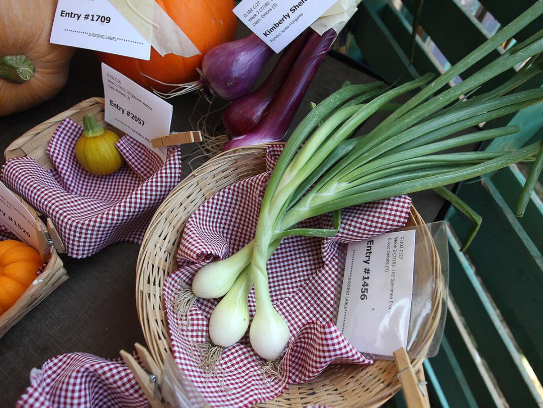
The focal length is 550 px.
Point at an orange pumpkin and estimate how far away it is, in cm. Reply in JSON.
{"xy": [4, 275], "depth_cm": 62.0}
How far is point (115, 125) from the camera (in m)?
0.744
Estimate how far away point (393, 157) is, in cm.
59.8
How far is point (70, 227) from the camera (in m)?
0.642
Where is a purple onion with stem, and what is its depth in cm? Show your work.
Pixel: (289, 93)
Edge pixels: (230, 149), (334, 29)
Span in the image = √((334 − 230)² + (149 − 29)²) = 159 px
True span ≈ 20.7 cm
Depth = focal length × true span ÷ span in the image = 550 × 20.7 ÷ 159 = 71.6 cm
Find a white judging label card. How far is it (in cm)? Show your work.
Pixel: (378, 292)
Edge pixels: (368, 353), (388, 232)
Span in the image = √((388 − 368)² + (353 − 232)²) = 123 px
True span ≈ 13.5 cm
Depth = focal length × true span ÷ span in the image = 550 × 13.5 ÷ 123 = 60.4 cm
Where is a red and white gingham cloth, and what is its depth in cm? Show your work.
Pixel: (289, 290)
Edge pixels: (202, 393), (397, 197)
Span in the image = √((397 − 202)² + (393 − 197)²) = 276 px
True span ≈ 31.5 cm
Depth = focal length × true span ÷ span in the image = 550 × 31.5 ÷ 276 = 62.8 cm
